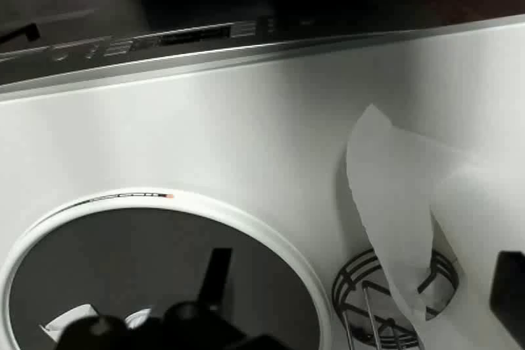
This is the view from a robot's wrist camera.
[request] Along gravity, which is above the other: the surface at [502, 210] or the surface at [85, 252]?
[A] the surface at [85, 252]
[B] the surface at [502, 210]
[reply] [B] the surface at [502, 210]
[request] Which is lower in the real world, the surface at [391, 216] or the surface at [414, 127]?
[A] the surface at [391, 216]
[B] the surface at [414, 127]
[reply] [B] the surface at [414, 127]
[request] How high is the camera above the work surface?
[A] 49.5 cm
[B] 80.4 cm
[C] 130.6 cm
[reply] [A] 49.5 cm
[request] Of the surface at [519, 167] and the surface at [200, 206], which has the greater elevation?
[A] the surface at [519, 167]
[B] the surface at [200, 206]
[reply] [B] the surface at [200, 206]
